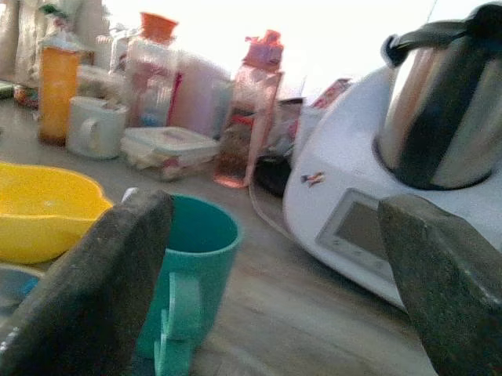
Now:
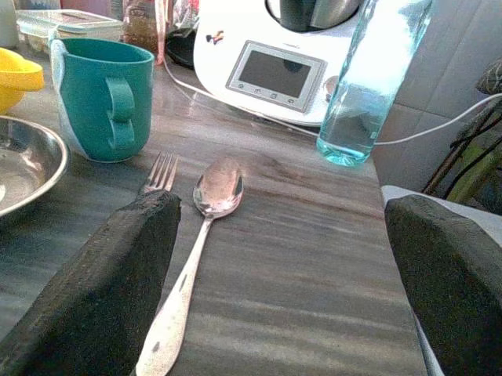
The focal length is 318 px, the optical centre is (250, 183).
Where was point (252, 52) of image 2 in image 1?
[355, 203]
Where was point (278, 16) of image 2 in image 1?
[393, 165]
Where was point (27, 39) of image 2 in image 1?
[126, 153]
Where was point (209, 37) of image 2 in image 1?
[304, 178]
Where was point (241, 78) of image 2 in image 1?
[337, 233]
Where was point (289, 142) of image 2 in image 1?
[398, 340]
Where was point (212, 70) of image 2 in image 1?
[304, 218]
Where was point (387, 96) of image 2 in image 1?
out of view
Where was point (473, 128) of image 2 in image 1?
out of view
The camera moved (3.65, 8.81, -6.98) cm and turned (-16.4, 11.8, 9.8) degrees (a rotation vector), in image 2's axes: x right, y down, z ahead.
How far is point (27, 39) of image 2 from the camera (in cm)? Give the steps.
In image 1: (126, 153)
Lens distortion: small
With the camera's turn undone = (126, 153) rotated by (16.4, -11.8, -9.8) degrees = (18, 79)
Parallax in y = 79 - 39 = 40 px
Pixels from centre = 79 - 183 = -104 px
Depth = (focal length × move down - pixels from centre × move ahead) / parallax = (318 × 8.81 - (-104) × (-6.98)) / 40 = (2801.58 - 725.92) / 40 = 2075.66 / 40 = 51.9 cm
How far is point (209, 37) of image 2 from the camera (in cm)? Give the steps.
In image 1: (304, 178)
Lens distortion: small
With the camera's turn undone = (304, 178) rotated by (16.4, -11.8, -9.8) degrees = (229, 81)
Parallax in y = 81 - 37 = 44 px
Pixels from centre = 81 - 183 = -102 px
Depth = (focal length × move down - pixels from centre × move ahead) / parallax = (318 × 8.81 - (-102) × (-6.98)) / 44 = (2801.58 - 711.96) / 44 = 2089.62 / 44 = 47.5 cm
